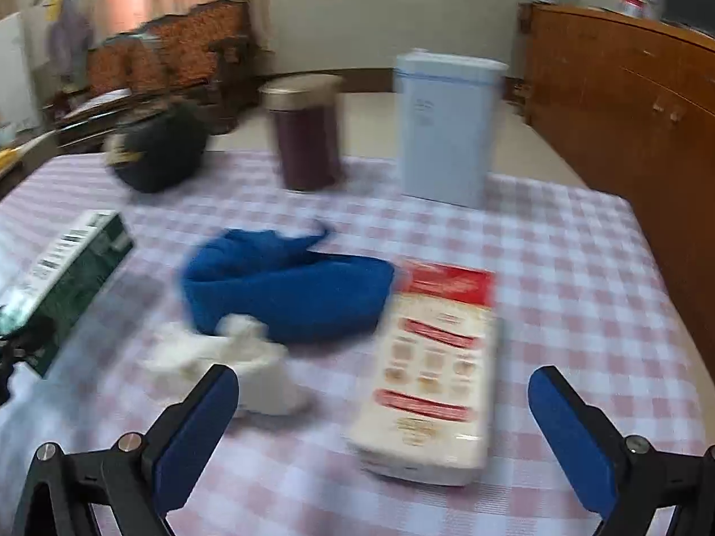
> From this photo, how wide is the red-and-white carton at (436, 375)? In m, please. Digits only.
0.050
